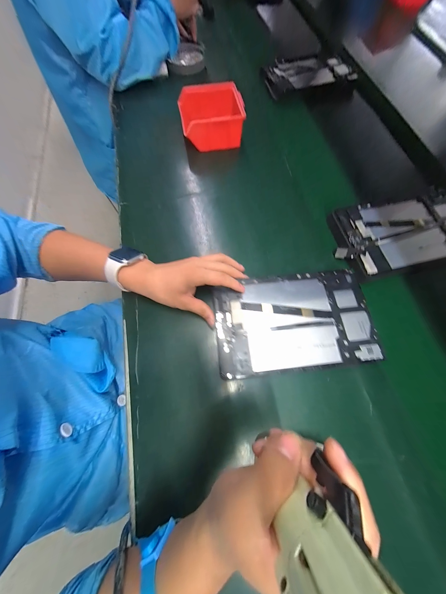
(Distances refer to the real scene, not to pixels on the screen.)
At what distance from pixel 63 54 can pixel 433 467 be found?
1181mm

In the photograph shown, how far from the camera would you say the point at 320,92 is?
543 millimetres

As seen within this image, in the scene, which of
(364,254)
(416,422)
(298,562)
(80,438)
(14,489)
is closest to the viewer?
(298,562)

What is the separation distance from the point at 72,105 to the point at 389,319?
43.75 inches

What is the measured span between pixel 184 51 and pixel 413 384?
1.058m

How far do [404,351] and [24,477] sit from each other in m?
0.728

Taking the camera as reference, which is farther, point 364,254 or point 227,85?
point 227,85

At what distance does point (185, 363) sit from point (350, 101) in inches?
33.01

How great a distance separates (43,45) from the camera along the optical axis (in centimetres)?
47.1

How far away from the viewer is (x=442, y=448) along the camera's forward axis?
1.152 ft

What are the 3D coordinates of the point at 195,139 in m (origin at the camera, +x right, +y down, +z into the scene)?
(-0.061, -0.354, 0.432)

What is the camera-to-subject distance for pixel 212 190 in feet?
1.347

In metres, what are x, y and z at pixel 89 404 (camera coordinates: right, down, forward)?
(-0.221, 0.179, 0.319)

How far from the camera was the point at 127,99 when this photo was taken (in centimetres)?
53.6

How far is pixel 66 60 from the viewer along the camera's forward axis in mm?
481

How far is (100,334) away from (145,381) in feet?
0.572

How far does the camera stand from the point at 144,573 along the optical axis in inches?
6.70

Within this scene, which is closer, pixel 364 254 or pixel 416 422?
pixel 364 254

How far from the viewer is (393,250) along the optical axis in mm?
346

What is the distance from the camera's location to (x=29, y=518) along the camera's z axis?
250 millimetres

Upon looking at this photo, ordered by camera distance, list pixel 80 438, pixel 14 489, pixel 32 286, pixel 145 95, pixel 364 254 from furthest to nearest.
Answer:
pixel 32 286 → pixel 145 95 → pixel 364 254 → pixel 80 438 → pixel 14 489

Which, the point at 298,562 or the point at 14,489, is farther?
the point at 14,489

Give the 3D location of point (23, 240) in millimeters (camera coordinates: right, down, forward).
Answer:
(-284, -81, 273)
